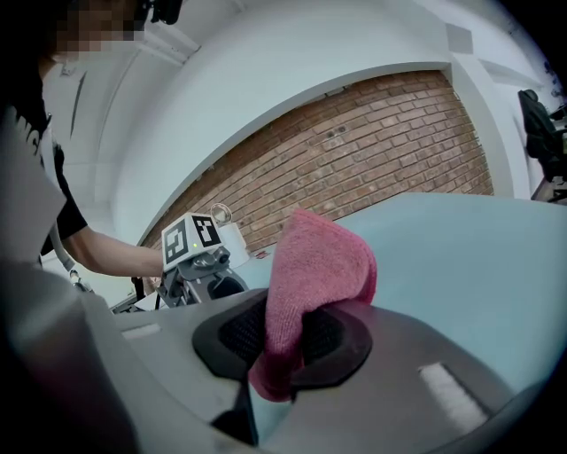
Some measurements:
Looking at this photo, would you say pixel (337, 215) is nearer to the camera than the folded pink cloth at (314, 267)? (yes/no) No.
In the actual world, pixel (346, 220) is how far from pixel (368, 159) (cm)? Roughly 35.1 cm.
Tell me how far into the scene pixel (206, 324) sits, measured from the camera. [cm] Roughly 4.8 cm.
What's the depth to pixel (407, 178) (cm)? Roughly 54.2 cm.
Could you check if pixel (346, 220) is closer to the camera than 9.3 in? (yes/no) No.
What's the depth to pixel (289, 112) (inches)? Roughly 25.8 in.
